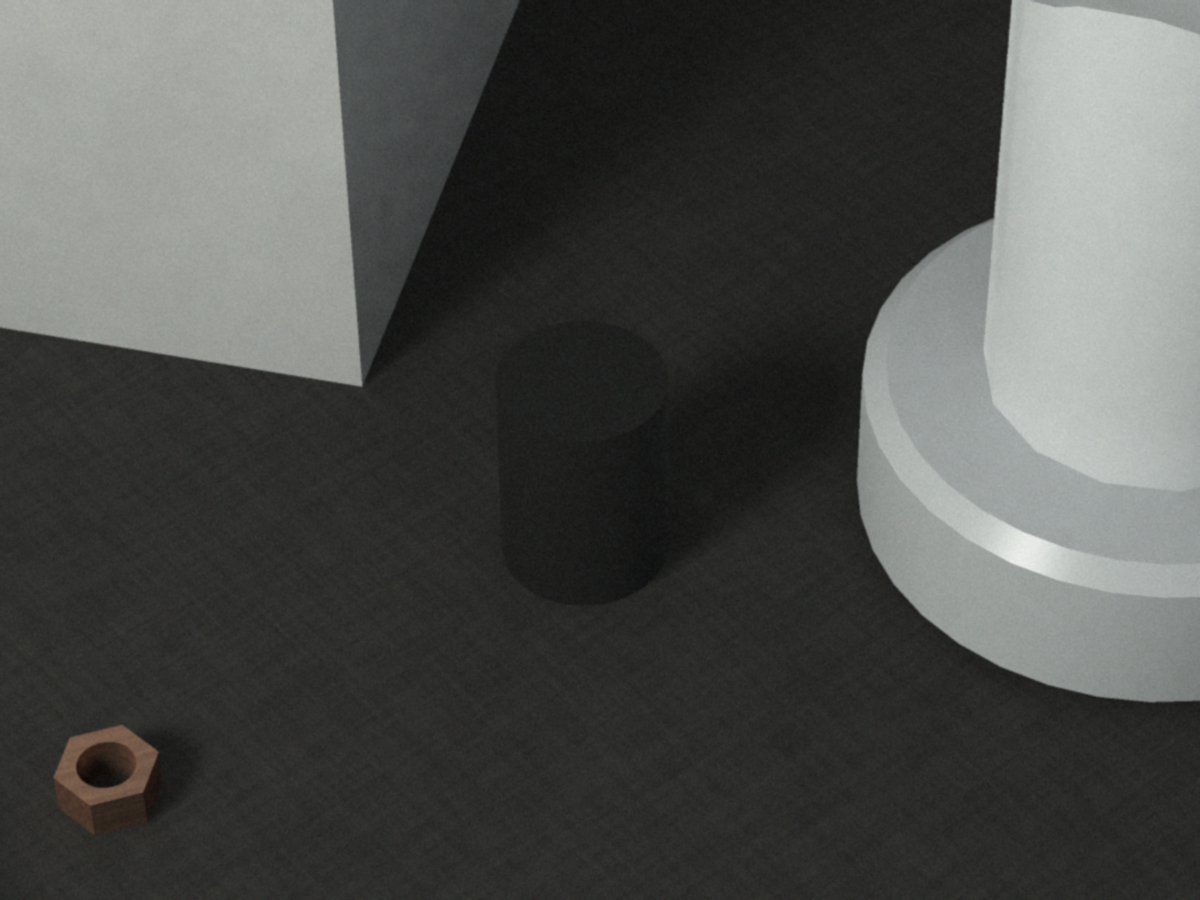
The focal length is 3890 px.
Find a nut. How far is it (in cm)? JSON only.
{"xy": [103, 760], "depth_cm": 67.6}
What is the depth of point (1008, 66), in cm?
65.2
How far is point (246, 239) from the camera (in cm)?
72.6
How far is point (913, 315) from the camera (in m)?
0.708
